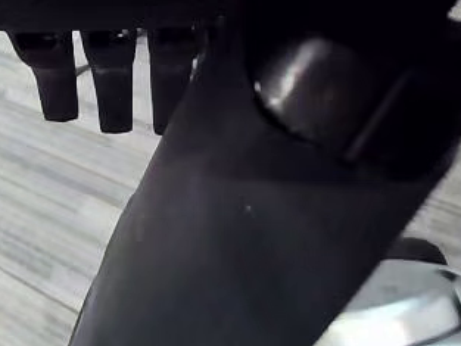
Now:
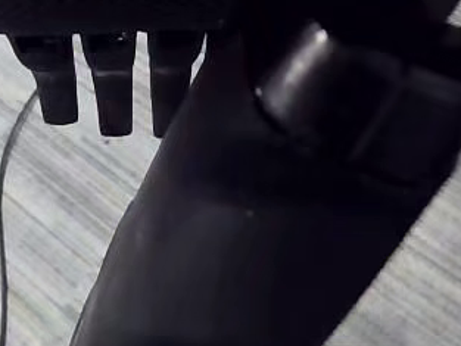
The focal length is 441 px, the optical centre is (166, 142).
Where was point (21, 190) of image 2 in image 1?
hidden
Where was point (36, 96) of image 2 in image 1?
hidden
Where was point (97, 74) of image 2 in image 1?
on the gripper
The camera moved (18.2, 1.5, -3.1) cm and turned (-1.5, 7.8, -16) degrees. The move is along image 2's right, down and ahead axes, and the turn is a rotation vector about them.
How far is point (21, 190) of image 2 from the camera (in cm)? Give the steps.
In image 1: hidden, so can't triangulate
Depth by eye ≈ 66.5 cm
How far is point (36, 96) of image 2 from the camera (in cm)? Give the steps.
In image 1: hidden, so can't triangulate
Depth by eye ≈ 71.5 cm
